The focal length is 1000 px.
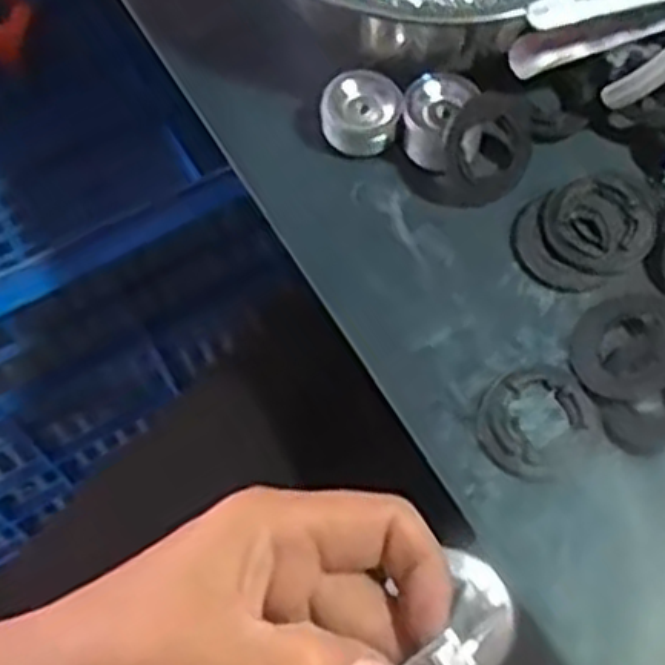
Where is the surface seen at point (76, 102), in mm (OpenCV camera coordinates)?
(-169, -154, 680)

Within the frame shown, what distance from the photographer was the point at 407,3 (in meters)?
0.39

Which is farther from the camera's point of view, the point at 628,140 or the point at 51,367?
the point at 51,367

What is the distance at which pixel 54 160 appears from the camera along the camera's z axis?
2.220 ft

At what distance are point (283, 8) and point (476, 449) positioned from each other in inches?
9.14

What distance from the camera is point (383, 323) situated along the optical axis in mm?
421

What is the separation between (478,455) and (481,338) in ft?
0.17

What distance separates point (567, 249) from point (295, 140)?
13.5 centimetres

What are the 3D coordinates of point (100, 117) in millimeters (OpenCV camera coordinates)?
(-150, -142, 669)

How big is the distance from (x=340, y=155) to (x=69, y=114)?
29.6cm

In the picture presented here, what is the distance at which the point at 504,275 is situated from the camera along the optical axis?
16.50 inches

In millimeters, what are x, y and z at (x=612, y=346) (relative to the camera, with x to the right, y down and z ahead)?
(115, 6, 401)

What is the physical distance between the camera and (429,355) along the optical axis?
411 mm

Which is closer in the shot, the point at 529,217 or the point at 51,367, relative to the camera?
the point at 529,217

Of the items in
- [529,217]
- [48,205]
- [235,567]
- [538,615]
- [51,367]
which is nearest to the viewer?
[235,567]

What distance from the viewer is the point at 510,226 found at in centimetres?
43.0

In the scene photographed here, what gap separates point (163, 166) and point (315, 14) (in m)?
0.23

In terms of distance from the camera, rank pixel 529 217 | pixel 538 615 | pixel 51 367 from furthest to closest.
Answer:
1. pixel 51 367
2. pixel 529 217
3. pixel 538 615

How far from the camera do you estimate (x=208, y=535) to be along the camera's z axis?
0.968 feet

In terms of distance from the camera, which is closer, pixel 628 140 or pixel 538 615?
pixel 538 615

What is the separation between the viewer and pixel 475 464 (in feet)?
1.27

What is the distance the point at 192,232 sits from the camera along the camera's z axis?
680 millimetres

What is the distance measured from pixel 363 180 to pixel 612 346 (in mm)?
134
